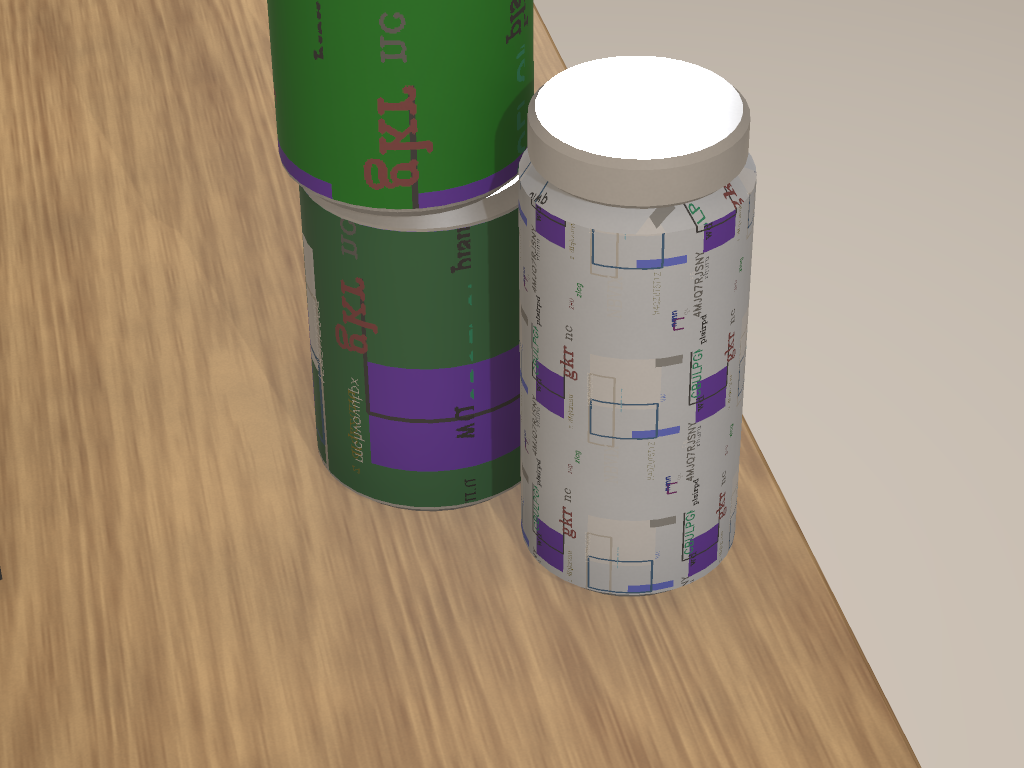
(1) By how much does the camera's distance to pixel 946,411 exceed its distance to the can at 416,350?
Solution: 1.361 m.
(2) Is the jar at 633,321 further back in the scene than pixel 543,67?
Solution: Nope.
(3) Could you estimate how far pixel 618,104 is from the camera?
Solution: 0.639 m.
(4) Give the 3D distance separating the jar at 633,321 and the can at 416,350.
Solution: 0.084 m.
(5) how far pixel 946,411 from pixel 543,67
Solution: 1.161 m.
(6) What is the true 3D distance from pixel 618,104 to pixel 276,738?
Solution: 0.197 m.
